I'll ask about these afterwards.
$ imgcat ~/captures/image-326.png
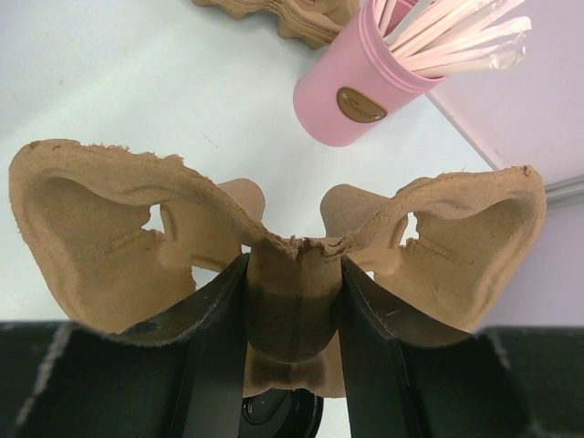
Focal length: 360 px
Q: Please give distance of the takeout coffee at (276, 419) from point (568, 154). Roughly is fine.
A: 560 millimeters
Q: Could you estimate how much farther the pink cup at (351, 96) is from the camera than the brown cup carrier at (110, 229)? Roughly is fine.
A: 217 millimeters
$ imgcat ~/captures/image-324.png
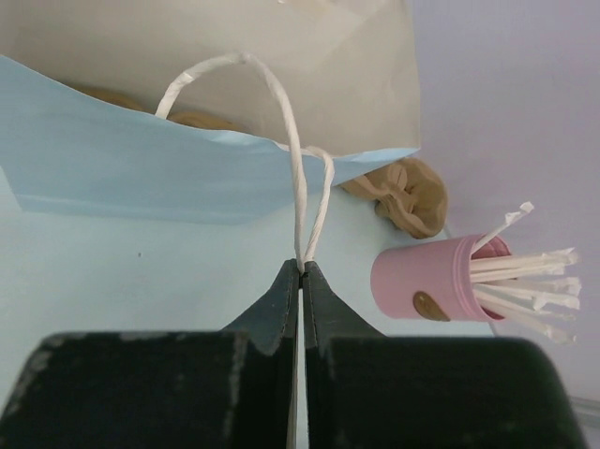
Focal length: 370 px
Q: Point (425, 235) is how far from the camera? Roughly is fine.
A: 517 millimeters
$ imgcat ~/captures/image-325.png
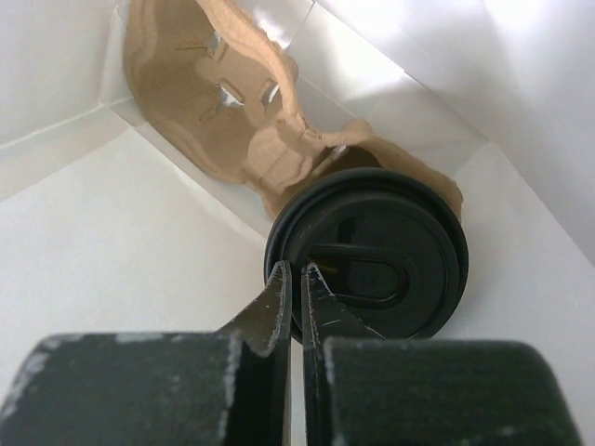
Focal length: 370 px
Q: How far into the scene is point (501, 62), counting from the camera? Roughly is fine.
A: 210 millimeters
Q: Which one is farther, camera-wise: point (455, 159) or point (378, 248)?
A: point (455, 159)
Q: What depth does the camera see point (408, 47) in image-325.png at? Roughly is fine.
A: 215 millimeters
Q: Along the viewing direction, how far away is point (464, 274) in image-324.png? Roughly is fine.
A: 406 millimeters
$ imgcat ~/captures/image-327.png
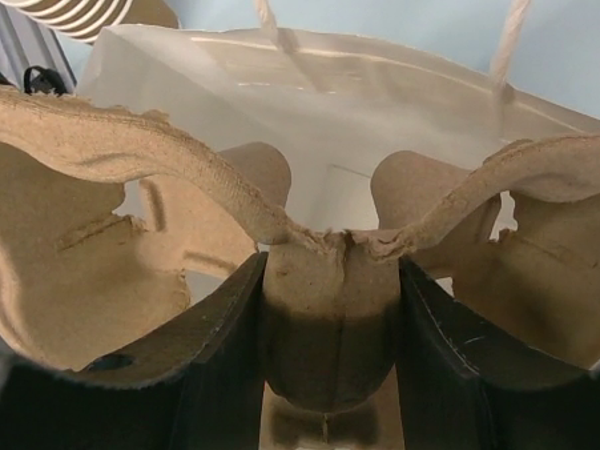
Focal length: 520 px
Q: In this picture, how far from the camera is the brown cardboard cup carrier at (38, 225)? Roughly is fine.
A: 143 millimeters
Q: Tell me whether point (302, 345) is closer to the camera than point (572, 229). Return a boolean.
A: true
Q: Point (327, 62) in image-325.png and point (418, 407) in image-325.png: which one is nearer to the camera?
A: point (418, 407) in image-325.png
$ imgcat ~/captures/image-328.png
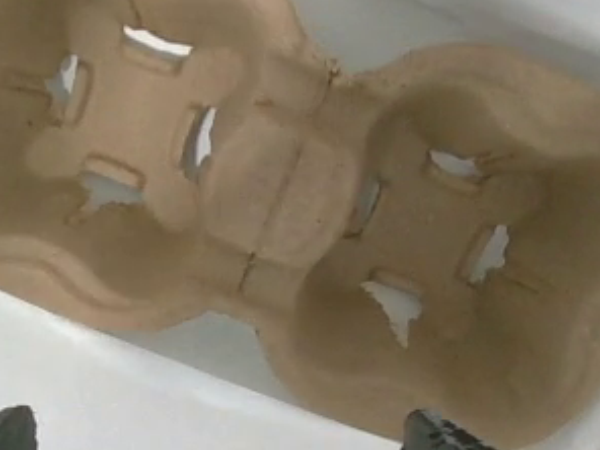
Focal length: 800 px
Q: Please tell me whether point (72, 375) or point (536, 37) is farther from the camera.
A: point (72, 375)
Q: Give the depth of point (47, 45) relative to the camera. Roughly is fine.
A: 248 millimeters
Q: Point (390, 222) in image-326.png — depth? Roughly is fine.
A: 105 millimeters
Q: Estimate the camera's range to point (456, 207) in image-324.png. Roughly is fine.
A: 639 millimeters
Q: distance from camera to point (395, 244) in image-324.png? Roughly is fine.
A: 566 millimeters
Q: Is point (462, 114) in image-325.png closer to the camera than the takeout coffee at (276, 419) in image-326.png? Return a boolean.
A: true
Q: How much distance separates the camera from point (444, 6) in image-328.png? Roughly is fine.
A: 243 millimeters
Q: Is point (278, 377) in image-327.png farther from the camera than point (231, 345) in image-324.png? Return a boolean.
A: true
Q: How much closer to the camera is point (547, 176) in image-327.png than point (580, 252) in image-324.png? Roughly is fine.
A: 415 millimeters
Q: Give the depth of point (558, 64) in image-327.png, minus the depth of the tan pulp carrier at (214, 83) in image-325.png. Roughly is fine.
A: 141 millimeters
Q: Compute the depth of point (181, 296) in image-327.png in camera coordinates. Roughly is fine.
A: 172 millimeters
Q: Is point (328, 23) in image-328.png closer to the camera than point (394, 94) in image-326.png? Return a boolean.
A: true
